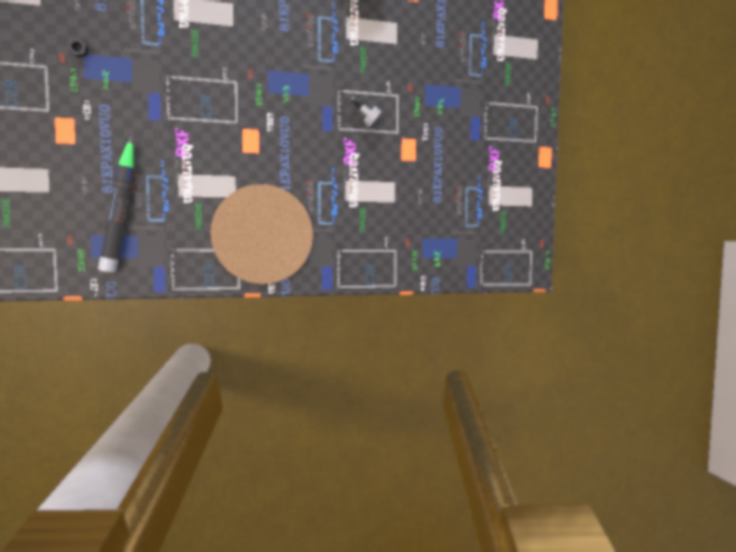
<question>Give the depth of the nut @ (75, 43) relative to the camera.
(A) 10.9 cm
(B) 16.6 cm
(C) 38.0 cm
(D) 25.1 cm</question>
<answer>C</answer>
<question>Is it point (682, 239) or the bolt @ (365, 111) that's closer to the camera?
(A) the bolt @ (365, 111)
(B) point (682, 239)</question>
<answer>A</answer>
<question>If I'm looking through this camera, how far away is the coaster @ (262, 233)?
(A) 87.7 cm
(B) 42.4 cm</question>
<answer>B</answer>
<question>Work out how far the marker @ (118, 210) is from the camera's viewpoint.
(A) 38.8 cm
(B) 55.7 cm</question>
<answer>A</answer>
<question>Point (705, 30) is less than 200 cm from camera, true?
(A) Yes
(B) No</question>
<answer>A</answer>
